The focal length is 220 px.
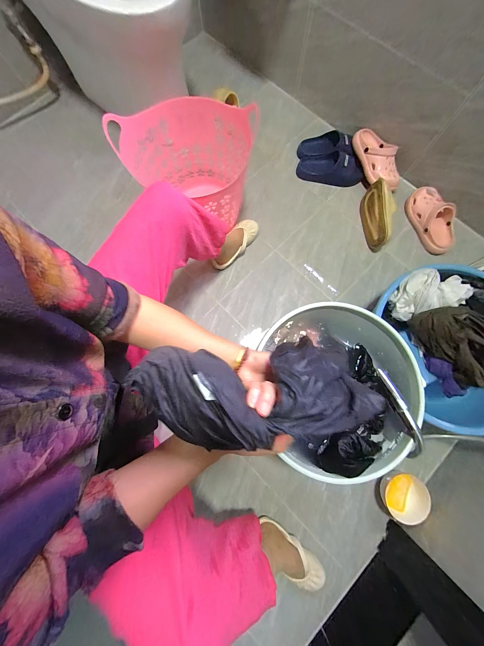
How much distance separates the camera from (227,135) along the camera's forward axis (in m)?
0.746

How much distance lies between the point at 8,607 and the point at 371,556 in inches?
35.19

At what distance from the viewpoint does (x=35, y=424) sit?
0.185 m

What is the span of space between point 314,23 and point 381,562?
6.057ft

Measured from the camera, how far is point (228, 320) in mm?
830

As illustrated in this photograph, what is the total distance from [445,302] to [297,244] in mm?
507

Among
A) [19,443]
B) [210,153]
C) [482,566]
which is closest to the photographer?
[19,443]

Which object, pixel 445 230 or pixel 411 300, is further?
pixel 445 230

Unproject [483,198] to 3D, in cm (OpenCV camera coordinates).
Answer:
(91.4, -47.1, 84.9)

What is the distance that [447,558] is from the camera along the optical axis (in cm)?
53.7

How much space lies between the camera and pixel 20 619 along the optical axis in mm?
168

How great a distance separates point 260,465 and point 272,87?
5.356ft

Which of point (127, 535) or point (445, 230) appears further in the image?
point (445, 230)

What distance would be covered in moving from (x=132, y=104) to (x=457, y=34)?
1.216 meters

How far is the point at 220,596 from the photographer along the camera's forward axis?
0.376m

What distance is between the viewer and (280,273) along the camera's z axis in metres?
0.869

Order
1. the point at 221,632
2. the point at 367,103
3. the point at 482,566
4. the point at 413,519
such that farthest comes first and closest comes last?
1. the point at 367,103
2. the point at 413,519
3. the point at 482,566
4. the point at 221,632

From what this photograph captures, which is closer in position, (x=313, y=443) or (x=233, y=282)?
(x=313, y=443)

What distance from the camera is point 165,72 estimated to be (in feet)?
2.883

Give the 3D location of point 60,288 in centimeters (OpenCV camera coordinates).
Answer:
(-17.3, -3.3, 21.3)

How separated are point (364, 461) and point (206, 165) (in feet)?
3.417

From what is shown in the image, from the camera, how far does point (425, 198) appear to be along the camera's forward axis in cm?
90.2

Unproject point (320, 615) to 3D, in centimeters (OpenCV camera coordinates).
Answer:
(22.4, 83.7, 64.3)
